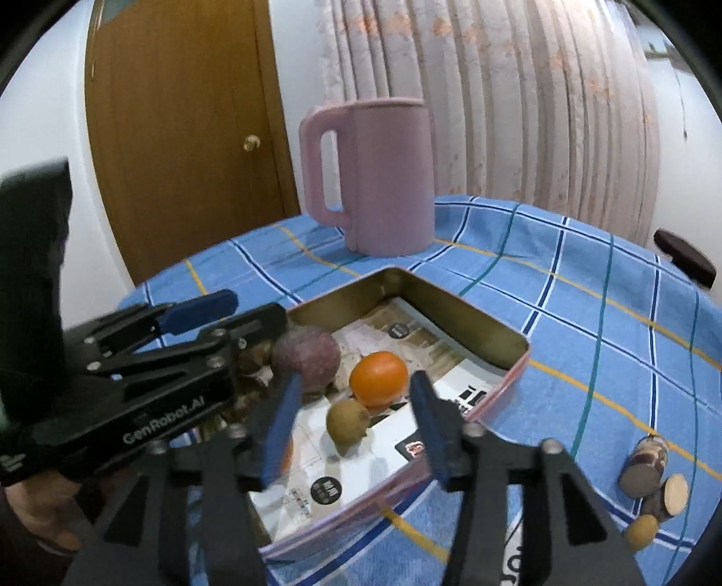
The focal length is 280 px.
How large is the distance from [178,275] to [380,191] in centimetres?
30.8

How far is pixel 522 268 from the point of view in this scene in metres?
0.300

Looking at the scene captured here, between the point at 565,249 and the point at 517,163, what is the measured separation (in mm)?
943

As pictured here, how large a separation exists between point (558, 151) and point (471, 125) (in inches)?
19.02

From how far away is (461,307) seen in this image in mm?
199

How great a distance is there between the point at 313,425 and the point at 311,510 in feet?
0.202

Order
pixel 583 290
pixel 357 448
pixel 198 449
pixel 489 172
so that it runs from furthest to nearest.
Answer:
pixel 489 172 > pixel 583 290 > pixel 357 448 > pixel 198 449

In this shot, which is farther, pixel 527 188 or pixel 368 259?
pixel 527 188

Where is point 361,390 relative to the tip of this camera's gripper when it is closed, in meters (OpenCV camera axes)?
(0.005, 0.015, 0.041)

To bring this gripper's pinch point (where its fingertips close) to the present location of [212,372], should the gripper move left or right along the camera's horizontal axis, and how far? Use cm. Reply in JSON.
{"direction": "left", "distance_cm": 4.9}

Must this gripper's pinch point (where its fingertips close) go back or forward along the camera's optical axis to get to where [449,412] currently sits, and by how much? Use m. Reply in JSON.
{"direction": "back", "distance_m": 0.041}

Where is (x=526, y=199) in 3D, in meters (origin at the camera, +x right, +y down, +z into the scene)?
(0.812, -0.511, 1.025)

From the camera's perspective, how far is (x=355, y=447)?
159mm

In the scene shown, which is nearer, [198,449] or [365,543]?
[198,449]

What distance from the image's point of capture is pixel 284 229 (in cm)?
42.9

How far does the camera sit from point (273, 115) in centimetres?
79.3

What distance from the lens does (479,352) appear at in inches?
7.90

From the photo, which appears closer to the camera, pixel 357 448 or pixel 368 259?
pixel 357 448

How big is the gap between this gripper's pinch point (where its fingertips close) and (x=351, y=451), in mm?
59

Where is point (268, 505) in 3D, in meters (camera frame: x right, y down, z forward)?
(-0.050, 0.117, 0.129)

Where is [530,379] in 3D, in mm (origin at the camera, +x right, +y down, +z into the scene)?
(138, 55, 176)

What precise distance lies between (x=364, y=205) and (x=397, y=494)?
32.4 centimetres

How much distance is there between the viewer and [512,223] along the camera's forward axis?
1.089 ft

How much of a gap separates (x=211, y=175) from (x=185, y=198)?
12.9 cm

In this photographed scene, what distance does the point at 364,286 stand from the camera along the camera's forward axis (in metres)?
0.245

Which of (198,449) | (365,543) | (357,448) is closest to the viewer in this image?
(198,449)

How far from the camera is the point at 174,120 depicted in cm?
65.0
